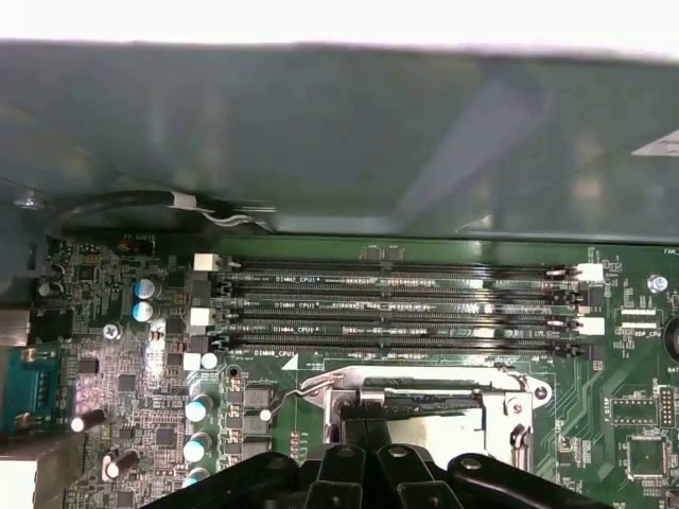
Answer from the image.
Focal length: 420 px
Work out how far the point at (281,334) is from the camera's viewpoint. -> 17.1 cm
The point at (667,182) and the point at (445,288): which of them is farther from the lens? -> the point at (445,288)
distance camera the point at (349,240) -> 17.5 cm
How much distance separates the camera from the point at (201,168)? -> 10.4 cm
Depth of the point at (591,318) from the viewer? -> 15.9 cm
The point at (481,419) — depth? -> 16.5 cm
